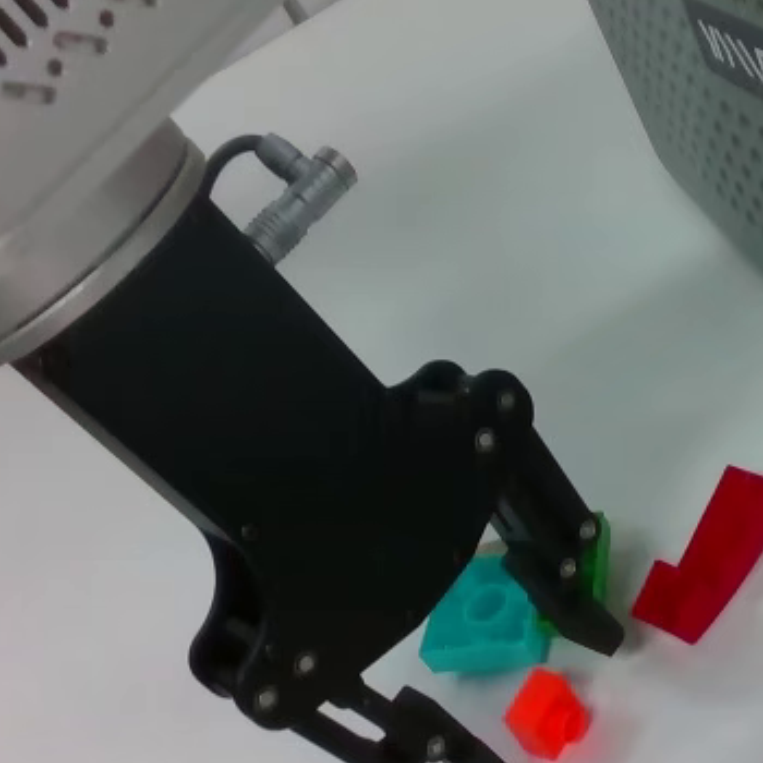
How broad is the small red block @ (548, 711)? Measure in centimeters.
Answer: I'd estimate 1.9 centimeters.
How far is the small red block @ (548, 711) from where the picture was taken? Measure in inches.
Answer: 12.3 inches from the camera.
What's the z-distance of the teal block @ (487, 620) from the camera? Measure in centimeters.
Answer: I'd estimate 34.0 centimeters.
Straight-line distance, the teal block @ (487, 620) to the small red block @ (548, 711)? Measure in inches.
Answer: Close to 1.4 inches.
